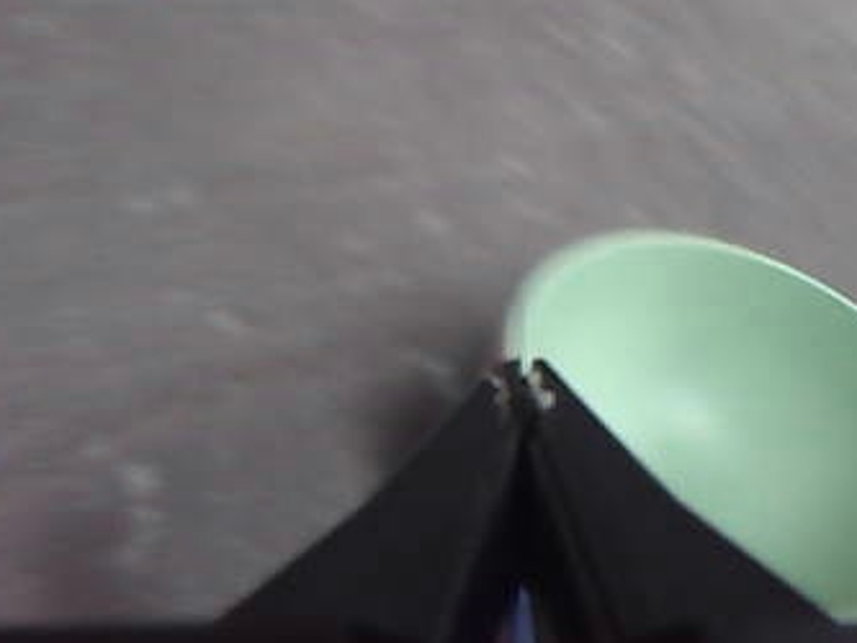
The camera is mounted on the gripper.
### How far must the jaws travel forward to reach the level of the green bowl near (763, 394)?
260 millimetres.

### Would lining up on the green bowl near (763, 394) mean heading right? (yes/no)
Yes.

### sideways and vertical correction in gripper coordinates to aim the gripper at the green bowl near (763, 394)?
Right: 89 millimetres / down: 160 millimetres.

